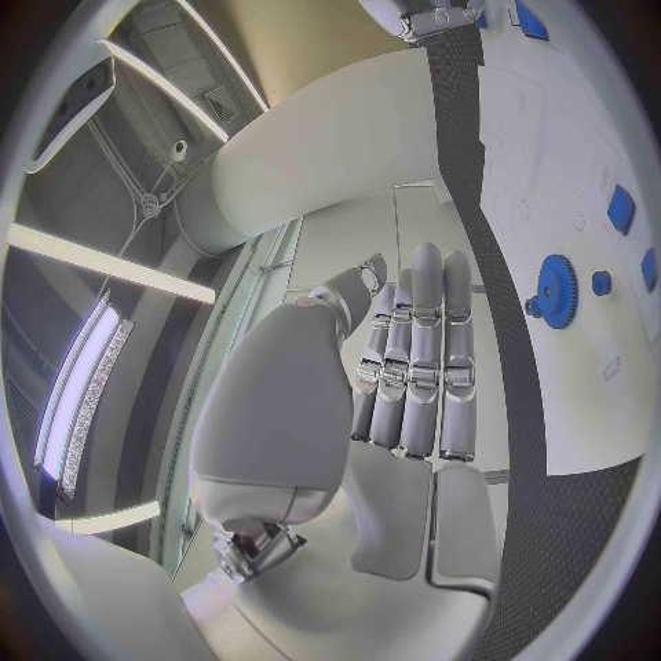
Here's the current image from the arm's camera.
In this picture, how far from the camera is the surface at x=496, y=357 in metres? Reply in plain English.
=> Looks like 0.782 m.
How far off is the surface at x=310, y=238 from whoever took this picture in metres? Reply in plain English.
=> Roughly 1.566 m.
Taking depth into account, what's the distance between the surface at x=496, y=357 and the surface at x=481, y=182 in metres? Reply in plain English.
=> roughly 0.869 m
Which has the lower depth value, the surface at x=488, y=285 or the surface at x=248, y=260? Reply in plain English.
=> The surface at x=488, y=285 is the nearer one.
